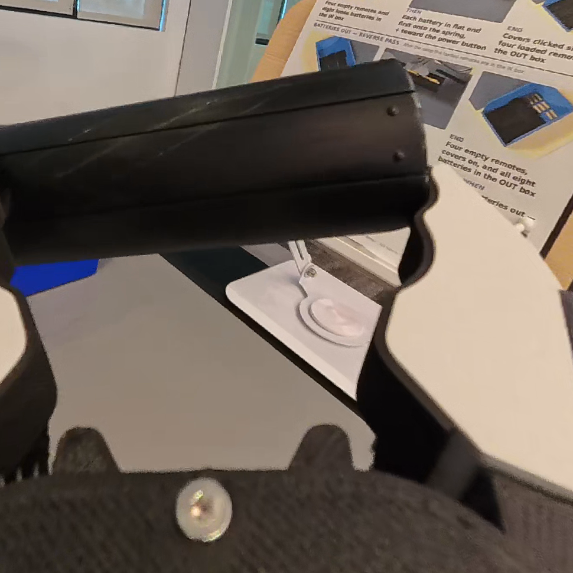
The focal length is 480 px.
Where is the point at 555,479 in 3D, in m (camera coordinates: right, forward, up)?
(0.030, 0.069, -0.021)

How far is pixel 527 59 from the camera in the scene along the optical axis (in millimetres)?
377

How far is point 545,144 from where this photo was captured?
37.3 cm

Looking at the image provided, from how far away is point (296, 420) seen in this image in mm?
449

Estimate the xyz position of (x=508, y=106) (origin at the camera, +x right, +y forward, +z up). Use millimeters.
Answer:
(170, 383, 147)

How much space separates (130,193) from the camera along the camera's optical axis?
11.8 cm

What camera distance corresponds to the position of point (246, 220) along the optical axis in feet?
0.401

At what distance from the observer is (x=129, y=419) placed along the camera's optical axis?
0.394 metres

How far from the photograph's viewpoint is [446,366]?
7.8cm

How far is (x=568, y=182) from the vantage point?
36.9cm

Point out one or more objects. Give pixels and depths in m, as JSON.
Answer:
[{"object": "grey table", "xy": [184, 347], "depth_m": 0.480}, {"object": "remote", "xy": [184, 163], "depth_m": 0.114}, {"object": "instruction board", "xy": [503, 40], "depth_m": 0.385}]
